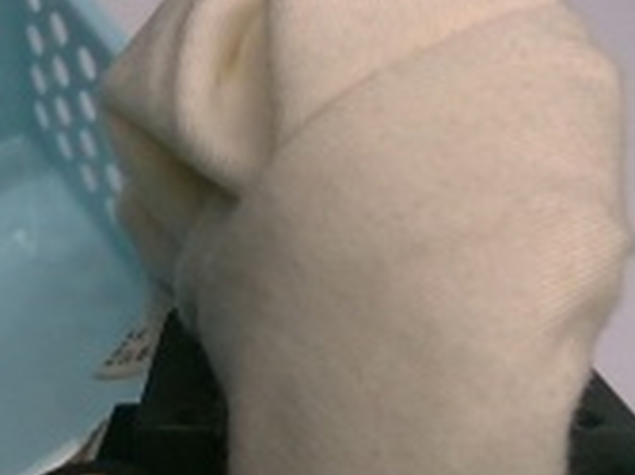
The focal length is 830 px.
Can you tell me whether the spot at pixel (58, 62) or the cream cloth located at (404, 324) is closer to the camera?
cream cloth located at (404, 324)

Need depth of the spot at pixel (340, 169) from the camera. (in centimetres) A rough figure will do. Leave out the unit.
7

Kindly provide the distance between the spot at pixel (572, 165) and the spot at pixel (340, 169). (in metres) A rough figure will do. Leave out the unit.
0.02

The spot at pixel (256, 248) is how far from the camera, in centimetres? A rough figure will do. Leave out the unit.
8

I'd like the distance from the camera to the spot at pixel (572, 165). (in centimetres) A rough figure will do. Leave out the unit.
8

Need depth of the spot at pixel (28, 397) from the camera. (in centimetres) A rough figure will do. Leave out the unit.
24

